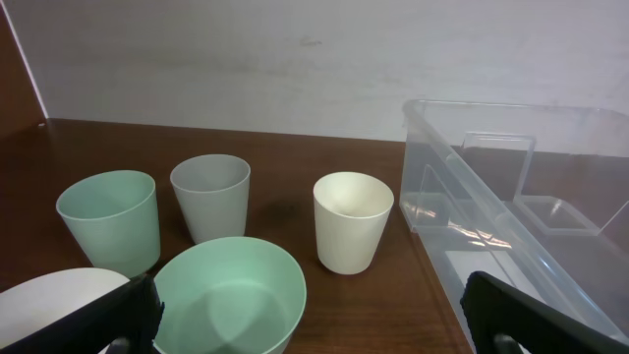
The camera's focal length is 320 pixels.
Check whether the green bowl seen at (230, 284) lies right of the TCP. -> No.
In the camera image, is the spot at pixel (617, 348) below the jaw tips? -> Yes.
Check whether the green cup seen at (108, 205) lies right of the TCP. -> No.
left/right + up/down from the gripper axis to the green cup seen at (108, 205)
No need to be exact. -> It's 21 centimetres left and 9 centimetres down.
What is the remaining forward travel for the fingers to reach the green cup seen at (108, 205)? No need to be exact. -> Something like 20 centimetres.
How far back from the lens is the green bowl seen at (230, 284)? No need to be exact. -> It's roughly 30 centimetres from the lens.
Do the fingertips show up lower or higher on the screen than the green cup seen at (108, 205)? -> In the photo, the fingertips appear lower than the green cup seen at (108, 205).
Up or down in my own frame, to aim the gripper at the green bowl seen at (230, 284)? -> Shift down.
